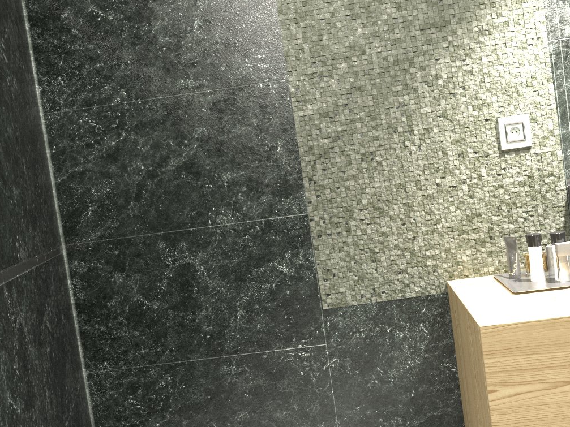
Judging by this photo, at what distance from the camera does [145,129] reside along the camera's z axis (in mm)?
2136

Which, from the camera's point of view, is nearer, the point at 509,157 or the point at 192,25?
the point at 509,157

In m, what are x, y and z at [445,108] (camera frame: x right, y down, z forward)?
(0.64, -0.42, 1.91)

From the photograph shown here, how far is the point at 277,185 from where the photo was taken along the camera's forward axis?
2052mm

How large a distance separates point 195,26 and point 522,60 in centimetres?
132

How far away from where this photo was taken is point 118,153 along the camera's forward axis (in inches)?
85.2

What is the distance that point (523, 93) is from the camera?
1845mm

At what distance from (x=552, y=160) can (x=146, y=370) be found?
1.89 m

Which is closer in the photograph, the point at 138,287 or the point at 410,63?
the point at 410,63

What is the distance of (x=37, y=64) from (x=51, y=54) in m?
0.07

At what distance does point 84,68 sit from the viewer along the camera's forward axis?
2.17 metres

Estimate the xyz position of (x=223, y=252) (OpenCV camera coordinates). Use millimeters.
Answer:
(-250, 162, 2110)

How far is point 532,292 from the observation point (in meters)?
1.57

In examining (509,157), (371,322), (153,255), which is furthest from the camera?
(153,255)

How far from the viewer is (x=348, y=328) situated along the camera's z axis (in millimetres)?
2034

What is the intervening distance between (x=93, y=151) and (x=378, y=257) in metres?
1.26

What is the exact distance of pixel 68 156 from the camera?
7.23 feet

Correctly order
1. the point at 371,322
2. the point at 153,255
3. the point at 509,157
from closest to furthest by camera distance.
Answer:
the point at 509,157 → the point at 371,322 → the point at 153,255

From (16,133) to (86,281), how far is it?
0.78 meters

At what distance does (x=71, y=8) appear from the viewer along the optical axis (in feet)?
7.09

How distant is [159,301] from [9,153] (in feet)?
2.92

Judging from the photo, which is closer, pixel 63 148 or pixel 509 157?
pixel 509 157

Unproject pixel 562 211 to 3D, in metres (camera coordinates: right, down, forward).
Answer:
(1.11, -0.01, 1.84)
